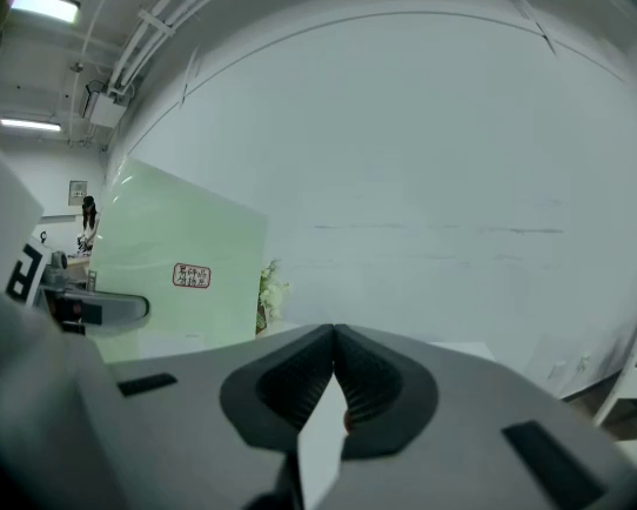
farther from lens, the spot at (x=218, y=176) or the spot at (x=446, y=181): The spot at (x=218, y=176)
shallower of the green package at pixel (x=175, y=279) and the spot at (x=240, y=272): The green package at pixel (x=175, y=279)
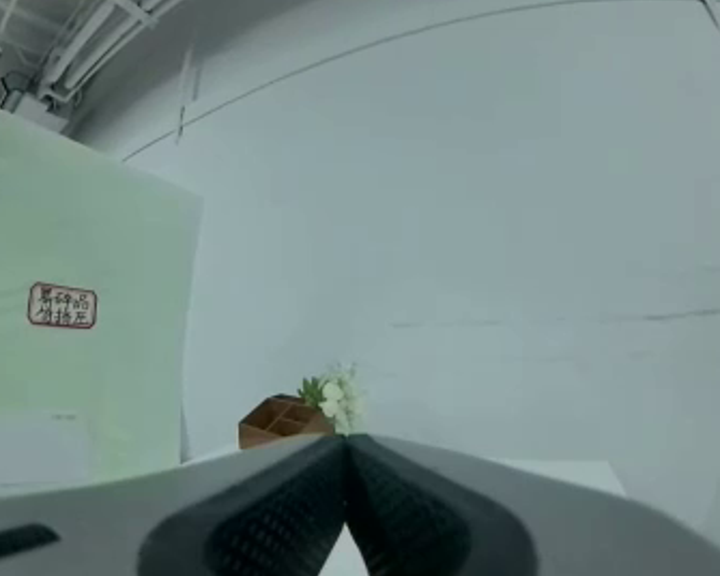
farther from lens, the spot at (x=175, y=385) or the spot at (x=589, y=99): The spot at (x=589, y=99)
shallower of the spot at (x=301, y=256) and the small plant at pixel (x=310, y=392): The small plant at pixel (x=310, y=392)
